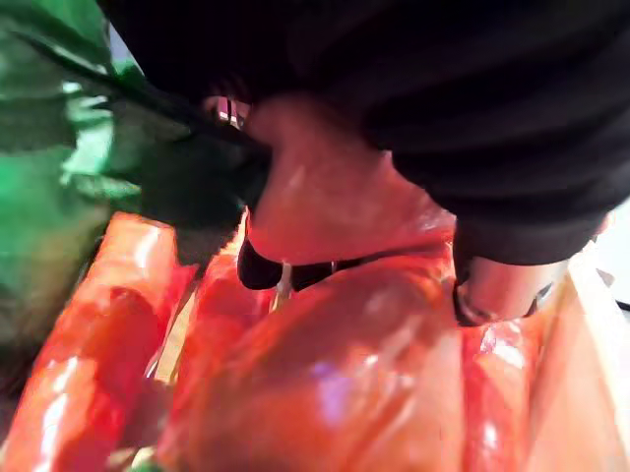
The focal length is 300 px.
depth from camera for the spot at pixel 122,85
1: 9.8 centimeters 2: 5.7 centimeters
2
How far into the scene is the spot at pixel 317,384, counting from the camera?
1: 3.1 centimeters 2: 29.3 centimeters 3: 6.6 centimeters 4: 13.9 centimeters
3
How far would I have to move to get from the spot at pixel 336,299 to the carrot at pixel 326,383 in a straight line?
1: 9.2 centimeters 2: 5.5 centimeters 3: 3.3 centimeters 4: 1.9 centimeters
4
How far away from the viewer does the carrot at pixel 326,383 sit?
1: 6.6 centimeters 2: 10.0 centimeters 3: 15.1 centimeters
1
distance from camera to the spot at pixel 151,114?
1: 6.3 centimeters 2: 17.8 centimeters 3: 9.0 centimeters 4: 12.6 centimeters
1
